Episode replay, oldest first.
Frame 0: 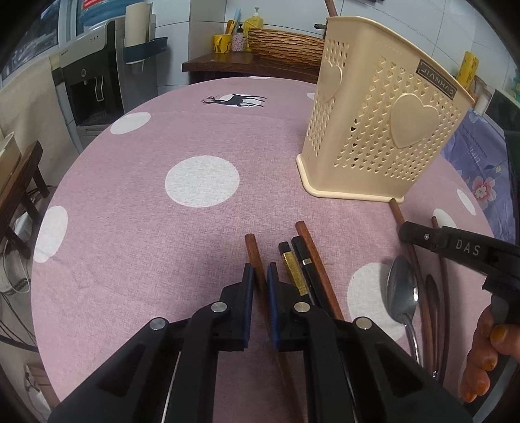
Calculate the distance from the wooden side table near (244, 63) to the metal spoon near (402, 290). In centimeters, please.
About 73.3 cm
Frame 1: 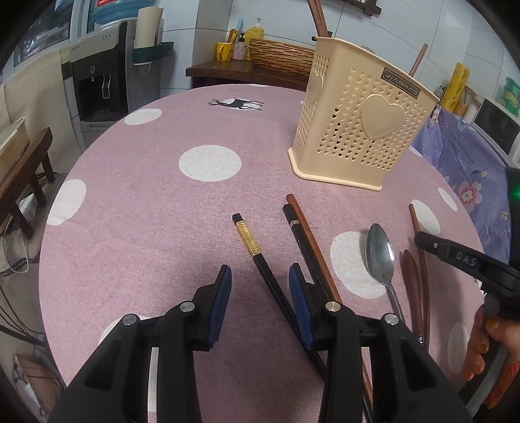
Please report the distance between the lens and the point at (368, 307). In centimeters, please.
About 13.4 cm
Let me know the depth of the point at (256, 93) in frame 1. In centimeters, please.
About 40.1 cm
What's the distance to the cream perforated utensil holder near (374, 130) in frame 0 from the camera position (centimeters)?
About 11.9 cm
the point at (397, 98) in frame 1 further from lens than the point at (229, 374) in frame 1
Yes
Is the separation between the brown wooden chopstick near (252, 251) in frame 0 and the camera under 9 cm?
No
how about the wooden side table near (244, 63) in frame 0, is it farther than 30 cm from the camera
Yes
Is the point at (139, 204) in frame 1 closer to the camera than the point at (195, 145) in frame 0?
Yes
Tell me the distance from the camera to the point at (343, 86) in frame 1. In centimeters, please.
About 13.1 cm
